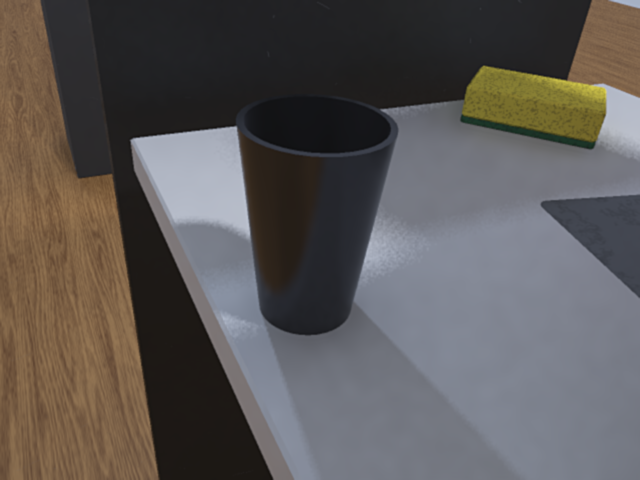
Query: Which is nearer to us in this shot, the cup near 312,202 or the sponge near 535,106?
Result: The cup
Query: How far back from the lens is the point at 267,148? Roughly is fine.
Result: Roughly 207 millimetres
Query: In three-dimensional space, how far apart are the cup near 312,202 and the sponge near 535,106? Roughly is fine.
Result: Roughly 330 millimetres
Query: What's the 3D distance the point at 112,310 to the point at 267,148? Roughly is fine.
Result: Roughly 1149 millimetres
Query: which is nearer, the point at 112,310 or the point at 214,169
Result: The point at 214,169
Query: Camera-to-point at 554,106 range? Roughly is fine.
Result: Roughly 467 millimetres
